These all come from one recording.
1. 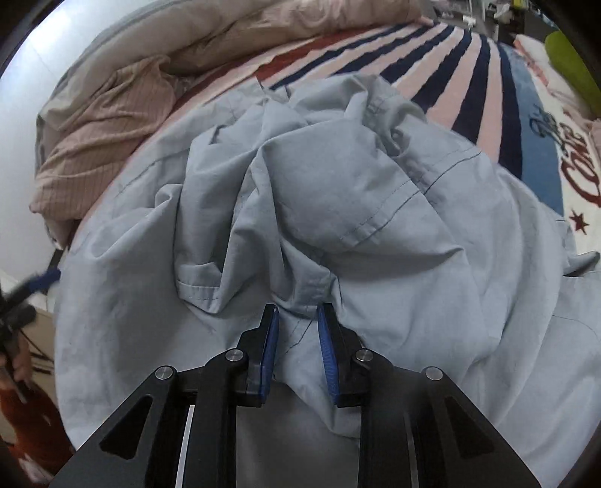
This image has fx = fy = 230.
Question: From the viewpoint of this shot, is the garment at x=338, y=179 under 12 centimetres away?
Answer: yes

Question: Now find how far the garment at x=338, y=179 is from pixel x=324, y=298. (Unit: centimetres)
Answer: 5.4

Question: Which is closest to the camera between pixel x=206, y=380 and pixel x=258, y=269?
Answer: pixel x=206, y=380

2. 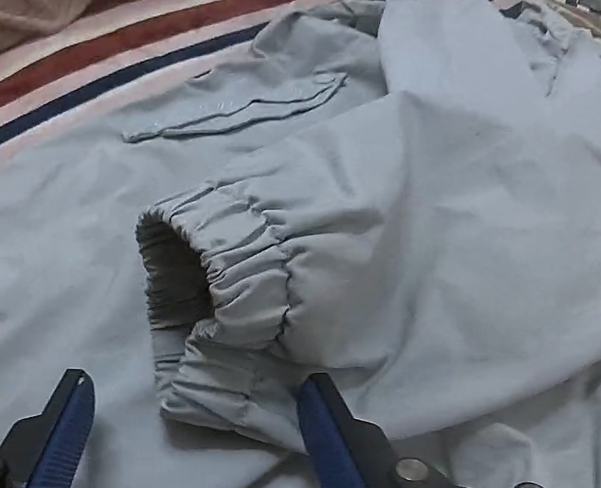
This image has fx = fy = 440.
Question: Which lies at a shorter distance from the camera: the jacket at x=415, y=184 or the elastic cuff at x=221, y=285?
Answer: elastic cuff

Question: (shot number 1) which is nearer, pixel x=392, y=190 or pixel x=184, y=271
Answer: pixel x=392, y=190

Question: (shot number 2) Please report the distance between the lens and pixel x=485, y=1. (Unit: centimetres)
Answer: 41.7

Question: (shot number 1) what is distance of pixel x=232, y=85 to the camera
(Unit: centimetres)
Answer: 31.6

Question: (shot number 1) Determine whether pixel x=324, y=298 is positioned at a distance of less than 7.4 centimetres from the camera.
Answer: no

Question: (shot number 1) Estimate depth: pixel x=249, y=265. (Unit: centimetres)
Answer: 10.4

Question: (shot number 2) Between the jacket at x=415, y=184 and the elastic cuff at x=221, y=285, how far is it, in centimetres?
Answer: 8.2

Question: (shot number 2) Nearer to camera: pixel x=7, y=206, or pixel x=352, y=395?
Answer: pixel x=352, y=395

